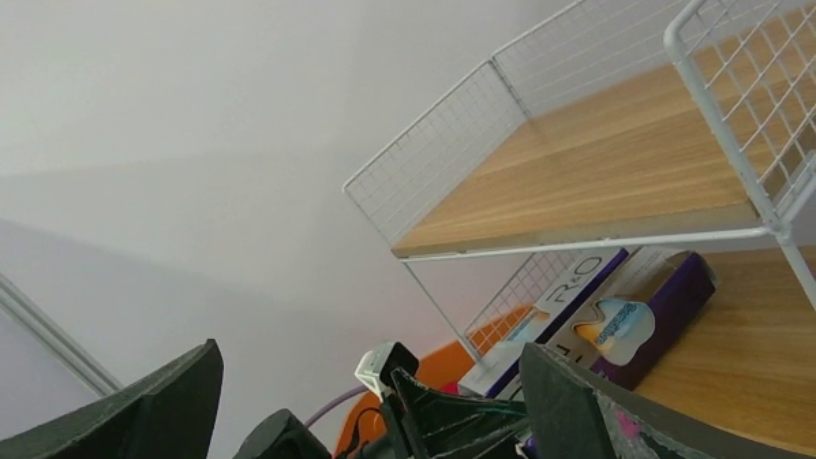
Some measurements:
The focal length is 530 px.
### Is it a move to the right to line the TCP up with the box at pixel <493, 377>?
yes

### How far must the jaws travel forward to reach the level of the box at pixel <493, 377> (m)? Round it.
around 0.14 m

